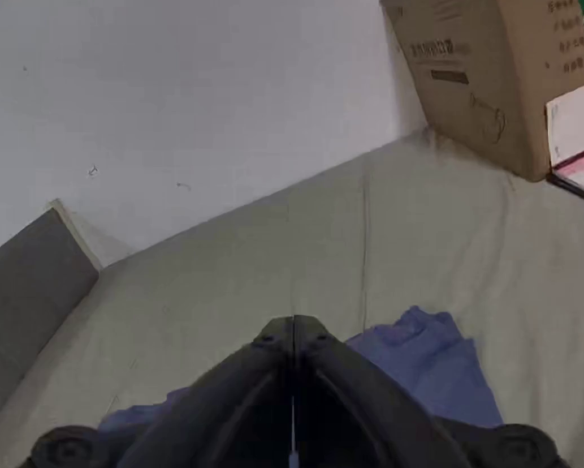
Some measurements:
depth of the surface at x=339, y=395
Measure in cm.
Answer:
It's about 7.5 centimetres away.
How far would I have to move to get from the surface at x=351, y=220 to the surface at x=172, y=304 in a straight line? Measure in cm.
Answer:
Best guess: 49.4 centimetres.
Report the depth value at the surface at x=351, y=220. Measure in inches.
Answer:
The depth is 29.7 inches.
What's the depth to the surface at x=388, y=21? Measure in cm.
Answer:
Depth: 89.7 centimetres.
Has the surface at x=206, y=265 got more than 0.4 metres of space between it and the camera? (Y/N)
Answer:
Y.
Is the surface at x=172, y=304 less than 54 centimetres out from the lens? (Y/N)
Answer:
N.
